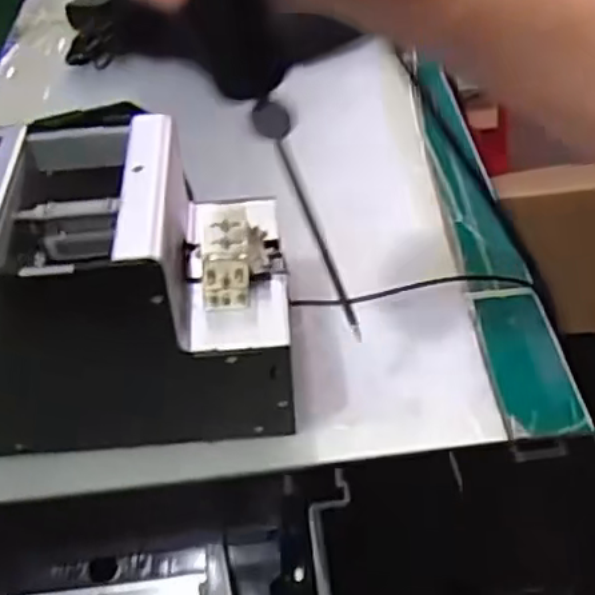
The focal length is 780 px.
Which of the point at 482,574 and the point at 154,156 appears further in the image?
the point at 154,156

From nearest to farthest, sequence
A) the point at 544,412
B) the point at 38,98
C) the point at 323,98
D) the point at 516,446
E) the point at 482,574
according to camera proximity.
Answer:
1. the point at 516,446
2. the point at 482,574
3. the point at 544,412
4. the point at 323,98
5. the point at 38,98

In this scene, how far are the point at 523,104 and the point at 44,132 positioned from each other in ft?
0.842

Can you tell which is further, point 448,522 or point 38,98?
point 38,98

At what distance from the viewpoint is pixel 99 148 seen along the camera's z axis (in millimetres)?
432

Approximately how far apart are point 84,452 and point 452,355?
0.222 metres

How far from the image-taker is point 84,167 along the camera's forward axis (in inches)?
17.26

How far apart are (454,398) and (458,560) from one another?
4.62 inches

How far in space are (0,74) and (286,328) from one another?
1.779 ft

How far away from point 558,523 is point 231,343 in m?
0.171

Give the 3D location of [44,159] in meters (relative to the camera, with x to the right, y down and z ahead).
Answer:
(-0.145, -0.079, 0.435)

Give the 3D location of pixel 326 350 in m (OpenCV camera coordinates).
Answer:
(0.017, 0.032, 0.473)

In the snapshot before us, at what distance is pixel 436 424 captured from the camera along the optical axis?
1.470 feet

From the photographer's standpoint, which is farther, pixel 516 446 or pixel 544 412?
pixel 544 412

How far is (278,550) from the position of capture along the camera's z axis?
0.948ft

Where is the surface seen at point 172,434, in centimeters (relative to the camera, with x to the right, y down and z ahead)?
(-7.0, 7.7, 43.6)

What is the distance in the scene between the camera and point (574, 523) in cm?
35.6

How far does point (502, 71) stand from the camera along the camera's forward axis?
31.4 centimetres

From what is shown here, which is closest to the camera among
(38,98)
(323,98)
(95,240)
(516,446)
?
(516,446)

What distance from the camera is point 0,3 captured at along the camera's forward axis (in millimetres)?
1145

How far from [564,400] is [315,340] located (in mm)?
146

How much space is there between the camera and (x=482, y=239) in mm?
569

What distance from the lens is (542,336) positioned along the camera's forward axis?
1.601 feet
